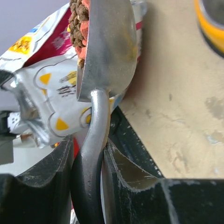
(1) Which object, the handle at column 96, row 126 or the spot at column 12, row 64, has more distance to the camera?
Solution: the spot at column 12, row 64
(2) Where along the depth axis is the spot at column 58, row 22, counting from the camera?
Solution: approx. 0.362 m
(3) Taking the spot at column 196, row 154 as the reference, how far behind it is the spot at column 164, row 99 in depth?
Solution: approx. 0.063 m
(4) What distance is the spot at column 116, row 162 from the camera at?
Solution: approx. 0.095 m
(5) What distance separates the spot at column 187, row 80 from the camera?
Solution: approx. 0.368 m
